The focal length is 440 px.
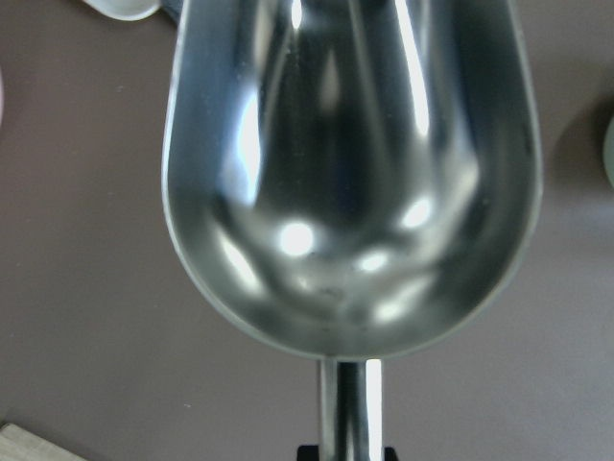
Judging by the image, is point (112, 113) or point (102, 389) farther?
point (102, 389)

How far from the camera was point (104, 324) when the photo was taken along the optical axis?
15.34 inches

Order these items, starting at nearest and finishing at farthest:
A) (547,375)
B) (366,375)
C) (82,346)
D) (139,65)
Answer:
(366,375)
(139,65)
(82,346)
(547,375)

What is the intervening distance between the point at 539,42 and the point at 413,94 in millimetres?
321

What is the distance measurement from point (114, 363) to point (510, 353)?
367 millimetres

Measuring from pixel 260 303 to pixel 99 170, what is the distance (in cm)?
30.5

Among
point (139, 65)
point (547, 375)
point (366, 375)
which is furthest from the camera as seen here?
point (547, 375)

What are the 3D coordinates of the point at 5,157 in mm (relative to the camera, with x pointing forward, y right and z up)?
(362, -248, 58)

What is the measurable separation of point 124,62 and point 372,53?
294 millimetres

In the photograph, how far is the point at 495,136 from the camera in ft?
0.430

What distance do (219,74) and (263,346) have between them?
1.034 feet

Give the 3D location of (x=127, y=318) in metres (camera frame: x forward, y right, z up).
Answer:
(0.390, -0.159, -0.078)

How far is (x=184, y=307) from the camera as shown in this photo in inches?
15.46

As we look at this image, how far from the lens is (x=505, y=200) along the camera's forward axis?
125 millimetres

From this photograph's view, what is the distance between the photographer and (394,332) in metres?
0.117

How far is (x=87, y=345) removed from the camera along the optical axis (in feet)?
1.285

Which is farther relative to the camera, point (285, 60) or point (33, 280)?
point (33, 280)

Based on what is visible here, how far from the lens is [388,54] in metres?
0.131

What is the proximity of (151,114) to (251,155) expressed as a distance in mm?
271

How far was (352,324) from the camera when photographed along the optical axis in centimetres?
11.8

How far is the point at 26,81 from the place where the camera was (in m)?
0.354

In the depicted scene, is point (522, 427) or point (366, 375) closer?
point (366, 375)

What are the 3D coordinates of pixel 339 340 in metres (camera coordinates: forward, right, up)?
(0.116, 0.008, -0.029)
